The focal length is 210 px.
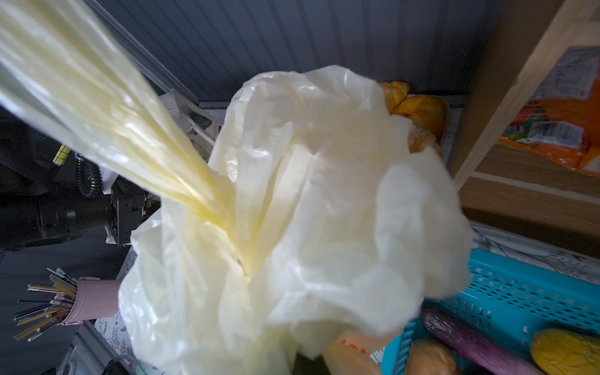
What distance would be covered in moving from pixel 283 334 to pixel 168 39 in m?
0.725

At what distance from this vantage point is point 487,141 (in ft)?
0.566

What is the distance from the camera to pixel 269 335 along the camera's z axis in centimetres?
7.2

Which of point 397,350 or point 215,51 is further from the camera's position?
point 215,51

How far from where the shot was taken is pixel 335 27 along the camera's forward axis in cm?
39.9

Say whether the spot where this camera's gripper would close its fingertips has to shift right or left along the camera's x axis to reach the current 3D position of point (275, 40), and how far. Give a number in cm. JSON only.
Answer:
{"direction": "left", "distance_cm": 3.0}

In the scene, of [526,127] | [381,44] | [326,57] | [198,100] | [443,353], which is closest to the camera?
[526,127]

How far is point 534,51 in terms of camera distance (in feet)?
0.362

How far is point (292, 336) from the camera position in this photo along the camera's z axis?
7.0 cm

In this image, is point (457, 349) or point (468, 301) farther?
point (468, 301)

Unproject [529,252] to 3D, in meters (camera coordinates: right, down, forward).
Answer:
(0.347, 0.093, 0.304)

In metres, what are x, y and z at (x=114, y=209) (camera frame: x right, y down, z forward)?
(-0.206, 0.029, 0.248)

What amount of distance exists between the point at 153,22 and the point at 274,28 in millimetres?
336

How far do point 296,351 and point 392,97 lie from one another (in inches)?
18.79

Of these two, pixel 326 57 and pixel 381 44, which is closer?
pixel 381 44

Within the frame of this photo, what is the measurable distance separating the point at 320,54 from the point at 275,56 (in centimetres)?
11.4

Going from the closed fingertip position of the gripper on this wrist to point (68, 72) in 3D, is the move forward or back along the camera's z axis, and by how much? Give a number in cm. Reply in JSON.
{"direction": "back", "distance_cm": 4.3}

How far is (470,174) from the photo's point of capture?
0.222 meters

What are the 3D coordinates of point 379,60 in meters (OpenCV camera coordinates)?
(0.185, -0.236, 0.431)

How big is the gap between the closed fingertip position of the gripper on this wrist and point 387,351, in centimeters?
23.8

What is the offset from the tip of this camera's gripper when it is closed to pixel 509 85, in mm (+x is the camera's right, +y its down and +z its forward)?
(142, -109, 40)

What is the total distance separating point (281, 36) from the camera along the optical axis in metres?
0.455

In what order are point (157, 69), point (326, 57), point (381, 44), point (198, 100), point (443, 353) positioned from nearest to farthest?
point (443, 353), point (381, 44), point (326, 57), point (157, 69), point (198, 100)

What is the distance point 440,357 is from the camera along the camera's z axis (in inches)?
10.41

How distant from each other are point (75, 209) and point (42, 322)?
480 mm

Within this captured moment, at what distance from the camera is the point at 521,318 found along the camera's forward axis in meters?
0.283

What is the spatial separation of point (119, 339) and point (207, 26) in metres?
0.772
